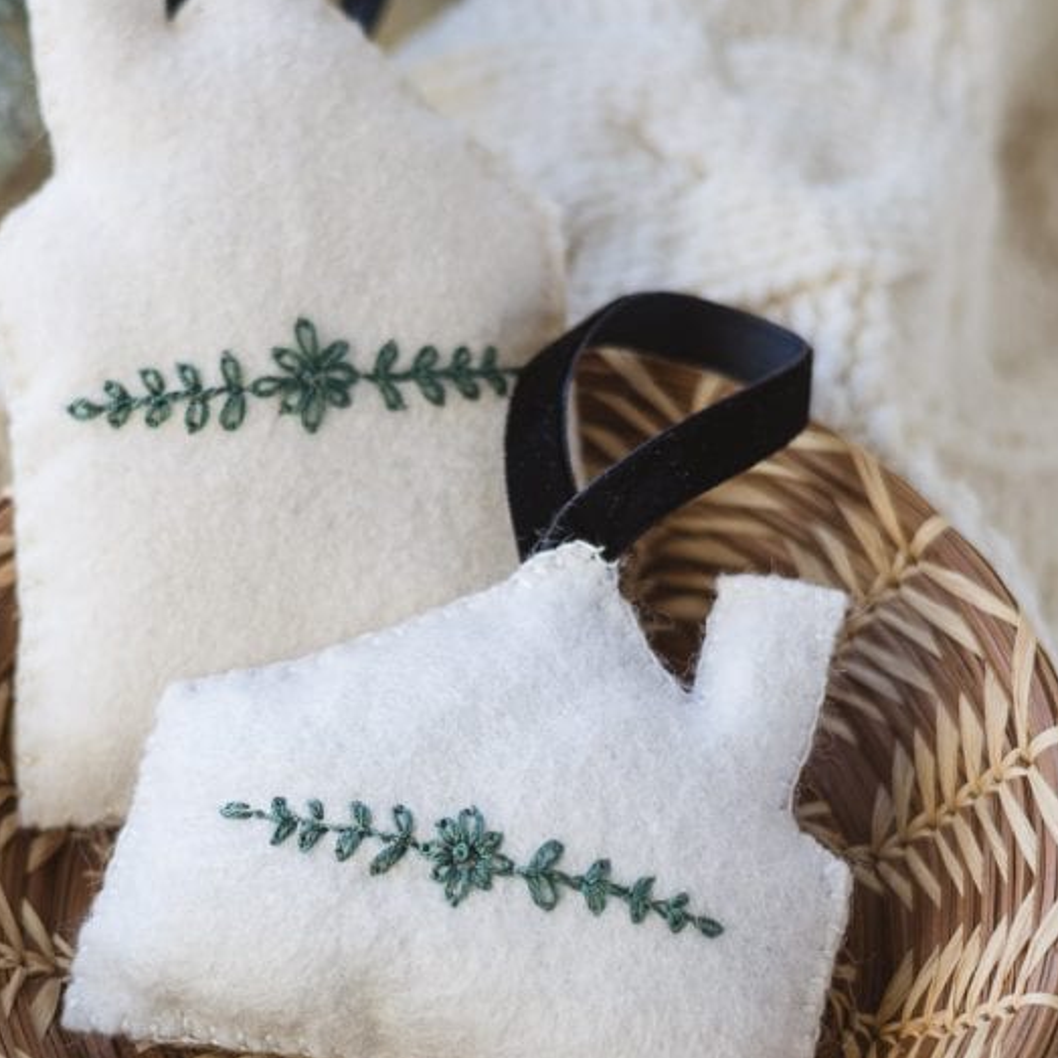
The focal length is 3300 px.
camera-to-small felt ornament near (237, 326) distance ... 43.8 cm
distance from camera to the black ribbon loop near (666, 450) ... 42.9 cm
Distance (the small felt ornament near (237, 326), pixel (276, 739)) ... 6.0 cm
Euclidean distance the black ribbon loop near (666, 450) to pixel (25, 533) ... 8.6 cm
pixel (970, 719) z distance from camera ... 43.3 cm
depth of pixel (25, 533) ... 43.8 cm
